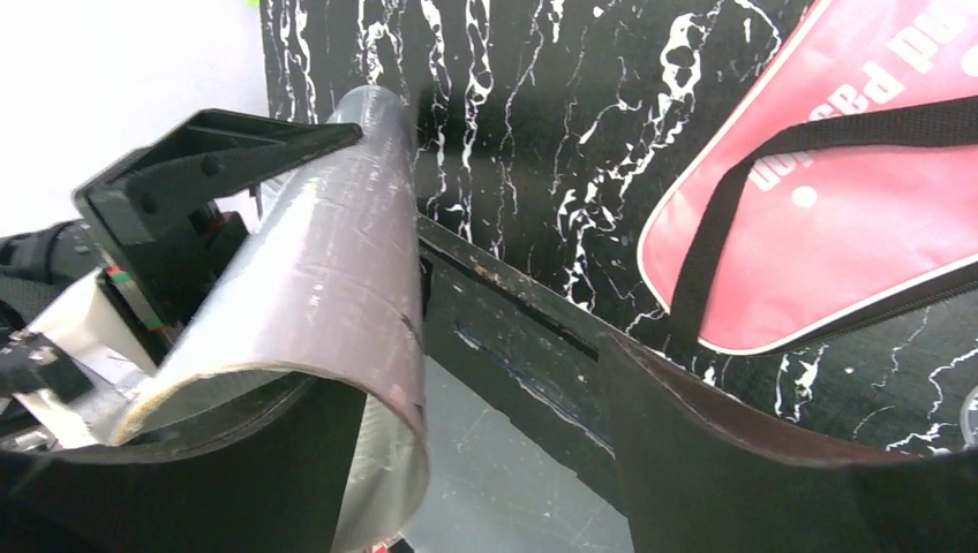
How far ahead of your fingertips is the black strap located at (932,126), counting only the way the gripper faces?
approximately 98 mm
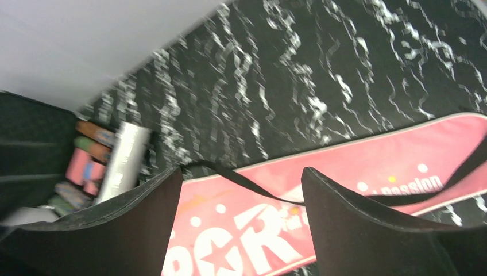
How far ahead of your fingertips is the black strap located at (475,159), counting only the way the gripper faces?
approximately 98 mm
